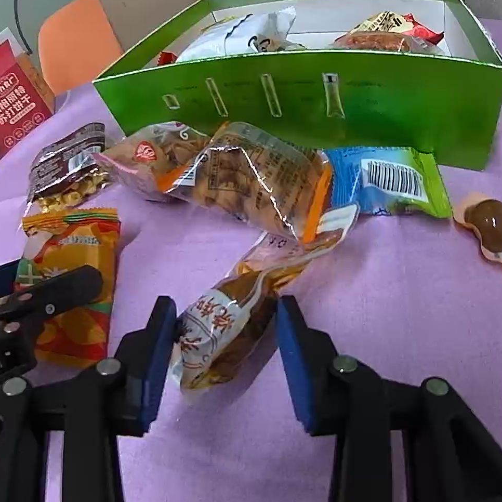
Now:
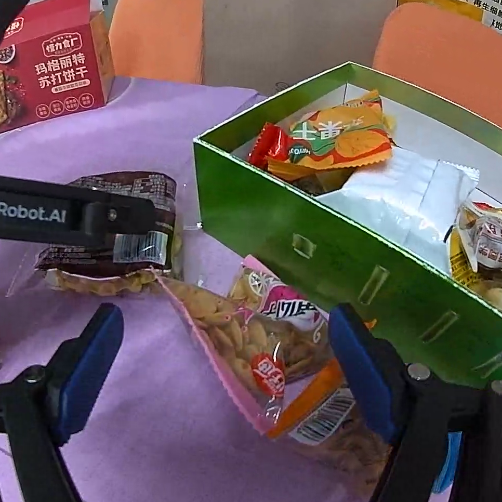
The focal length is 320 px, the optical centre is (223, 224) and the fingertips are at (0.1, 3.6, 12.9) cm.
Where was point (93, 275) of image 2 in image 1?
[60, 190]
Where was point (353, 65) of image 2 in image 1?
out of view
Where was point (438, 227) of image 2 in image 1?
[242, 41]
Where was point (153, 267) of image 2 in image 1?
[97, 167]
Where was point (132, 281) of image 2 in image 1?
[87, 184]
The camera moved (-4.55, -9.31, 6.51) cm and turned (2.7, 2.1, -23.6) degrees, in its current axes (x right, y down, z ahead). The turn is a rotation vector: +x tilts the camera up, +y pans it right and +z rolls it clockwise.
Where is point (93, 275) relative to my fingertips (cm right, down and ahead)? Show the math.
In image 1: (60, 190)
Lens distortion: too large to triangulate
Depth by eye ≈ 15.9 cm
Right of the camera ≈ -6.9 cm
Down from the camera ≈ 2.7 cm
Offset = (right, down, depth) − fingertips = (-6.9, 2.7, 15.9) − (0.1, 3.6, 12.9) = (-7.0, -0.9, 3.0) cm
Between the fingers? no
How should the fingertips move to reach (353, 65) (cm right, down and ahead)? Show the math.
In image 1: out of view, so can't triangulate
Depth by eye ≈ 26.2 cm
Right of the camera ≈ 12.5 cm
Down from the camera ≈ -15.2 cm
Offset = (right, down, depth) − fingertips = (12.5, -15.2, 26.2) − (0.1, 3.6, 12.9) = (12.4, -18.8, 13.3) cm
Between the fingers? no
